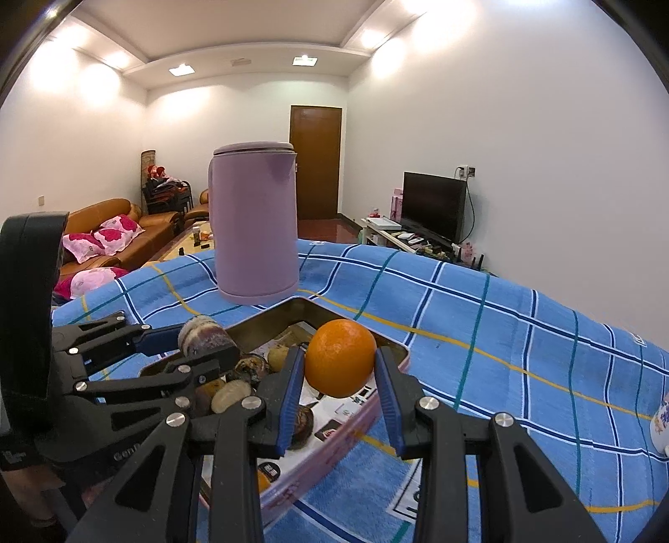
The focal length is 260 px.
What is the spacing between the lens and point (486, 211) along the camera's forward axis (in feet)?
4.670

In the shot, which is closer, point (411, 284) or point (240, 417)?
point (240, 417)

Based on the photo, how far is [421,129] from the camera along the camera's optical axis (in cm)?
192.3

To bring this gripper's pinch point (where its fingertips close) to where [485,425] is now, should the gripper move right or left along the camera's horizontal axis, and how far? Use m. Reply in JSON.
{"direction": "right", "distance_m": 0.048}

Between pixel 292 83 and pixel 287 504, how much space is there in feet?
15.729

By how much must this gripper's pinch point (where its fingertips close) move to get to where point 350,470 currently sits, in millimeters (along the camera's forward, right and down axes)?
(25, 8, 98)

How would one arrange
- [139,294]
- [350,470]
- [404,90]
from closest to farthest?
1. [350,470]
2. [139,294]
3. [404,90]

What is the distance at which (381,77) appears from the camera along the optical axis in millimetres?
2360

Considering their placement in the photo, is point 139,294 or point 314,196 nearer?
point 139,294

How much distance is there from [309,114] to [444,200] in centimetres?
321.0

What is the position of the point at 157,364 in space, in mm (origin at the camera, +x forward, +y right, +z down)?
(175, -155, 66)

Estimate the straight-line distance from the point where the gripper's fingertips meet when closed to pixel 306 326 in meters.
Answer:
0.175

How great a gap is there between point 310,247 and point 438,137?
191.9 centimetres

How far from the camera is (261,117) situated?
3390 mm

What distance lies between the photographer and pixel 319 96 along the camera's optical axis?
3458 mm

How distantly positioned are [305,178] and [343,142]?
912 millimetres

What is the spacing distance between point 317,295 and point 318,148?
418.8 centimetres

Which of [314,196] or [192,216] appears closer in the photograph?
[192,216]

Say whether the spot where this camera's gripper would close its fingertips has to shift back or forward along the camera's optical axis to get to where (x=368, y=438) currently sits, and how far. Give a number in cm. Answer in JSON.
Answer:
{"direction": "forward", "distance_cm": 5.2}

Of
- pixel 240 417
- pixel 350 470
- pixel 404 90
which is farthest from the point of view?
pixel 404 90

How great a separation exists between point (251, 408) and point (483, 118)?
194.8cm

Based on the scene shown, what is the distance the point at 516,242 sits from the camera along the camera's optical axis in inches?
48.13

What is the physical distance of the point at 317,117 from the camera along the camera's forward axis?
11.835 ft

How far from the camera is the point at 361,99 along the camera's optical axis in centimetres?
305.3

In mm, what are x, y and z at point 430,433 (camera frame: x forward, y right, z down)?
(65, 28, 44)

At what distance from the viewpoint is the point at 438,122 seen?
1689 millimetres

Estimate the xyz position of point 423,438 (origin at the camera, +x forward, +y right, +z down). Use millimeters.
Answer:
(65, 26, 46)
